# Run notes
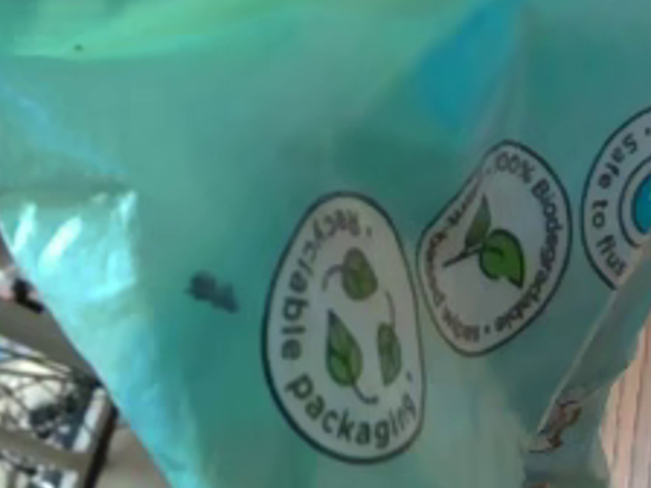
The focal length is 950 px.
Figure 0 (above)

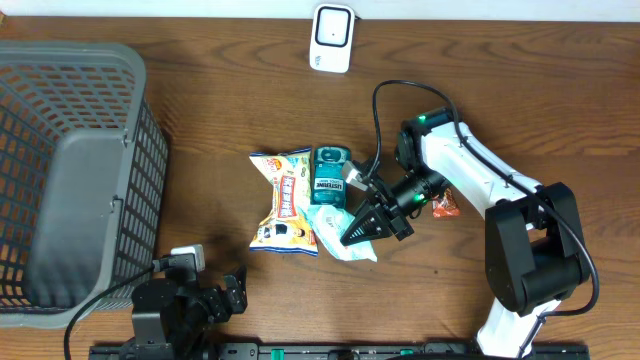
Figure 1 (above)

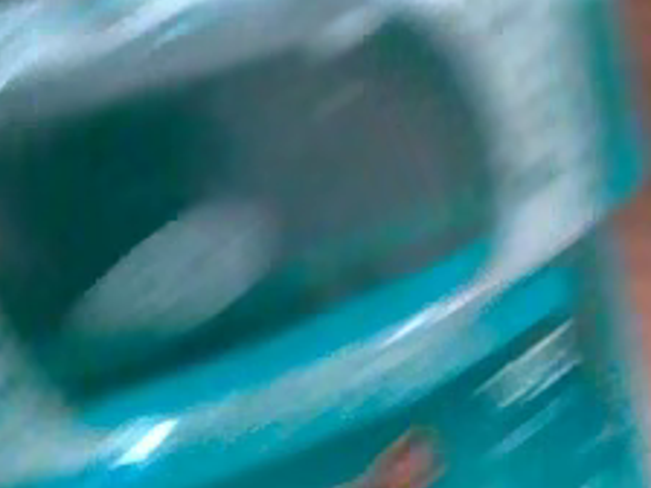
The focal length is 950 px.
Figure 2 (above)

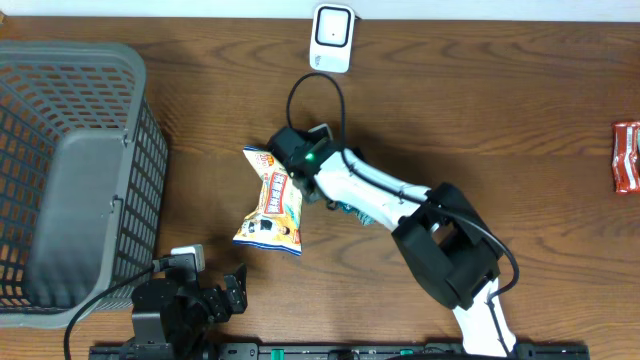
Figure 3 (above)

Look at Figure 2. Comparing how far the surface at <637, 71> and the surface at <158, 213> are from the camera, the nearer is the surface at <158, 213>.
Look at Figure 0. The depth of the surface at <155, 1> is 72 millimetres.
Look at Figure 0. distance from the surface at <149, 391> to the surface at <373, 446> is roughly 18 millimetres
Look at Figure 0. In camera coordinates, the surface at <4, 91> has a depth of 70 millimetres.
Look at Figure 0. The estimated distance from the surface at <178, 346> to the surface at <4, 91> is 23 millimetres.
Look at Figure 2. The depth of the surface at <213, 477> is 78 millimetres.
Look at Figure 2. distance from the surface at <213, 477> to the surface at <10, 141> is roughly 32 millimetres
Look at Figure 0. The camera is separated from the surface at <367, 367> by 76 millimetres.
